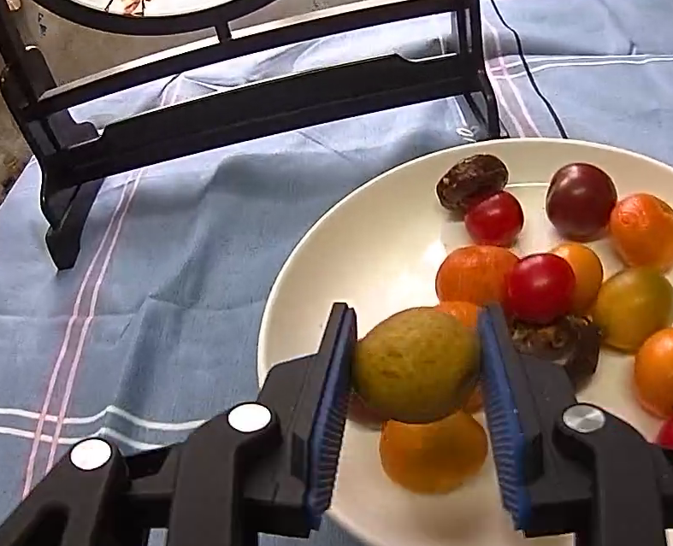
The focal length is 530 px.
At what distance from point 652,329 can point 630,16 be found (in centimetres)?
42.1

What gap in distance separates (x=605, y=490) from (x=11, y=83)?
1.391ft

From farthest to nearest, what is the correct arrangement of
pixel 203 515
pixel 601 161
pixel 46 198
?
pixel 46 198 > pixel 601 161 > pixel 203 515

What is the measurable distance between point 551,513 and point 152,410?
243mm

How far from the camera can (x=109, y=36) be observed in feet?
3.29

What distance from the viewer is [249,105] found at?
37.3cm

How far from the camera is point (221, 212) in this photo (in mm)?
361

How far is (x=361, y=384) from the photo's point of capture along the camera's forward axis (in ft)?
0.36

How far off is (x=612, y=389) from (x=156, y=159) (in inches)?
13.97

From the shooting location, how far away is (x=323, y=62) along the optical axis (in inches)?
19.07

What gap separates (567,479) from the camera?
2.78 inches

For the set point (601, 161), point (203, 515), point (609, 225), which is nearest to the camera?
point (203, 515)

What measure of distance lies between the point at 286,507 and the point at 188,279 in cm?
26.9

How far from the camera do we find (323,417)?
8.9 cm

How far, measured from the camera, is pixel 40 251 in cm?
39.0

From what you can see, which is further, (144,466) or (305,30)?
(305,30)

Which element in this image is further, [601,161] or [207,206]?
[207,206]

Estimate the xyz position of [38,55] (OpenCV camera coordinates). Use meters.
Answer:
(-0.253, -0.163, 0.356)

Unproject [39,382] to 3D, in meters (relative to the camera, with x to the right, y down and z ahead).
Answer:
(-0.191, 0.076, 0.295)

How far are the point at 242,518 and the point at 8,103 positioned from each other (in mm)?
384

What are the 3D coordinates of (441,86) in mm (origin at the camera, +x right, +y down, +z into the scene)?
(76, -137, 364)

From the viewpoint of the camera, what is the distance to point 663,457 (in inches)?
2.76

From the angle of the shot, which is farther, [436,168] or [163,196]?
[163,196]
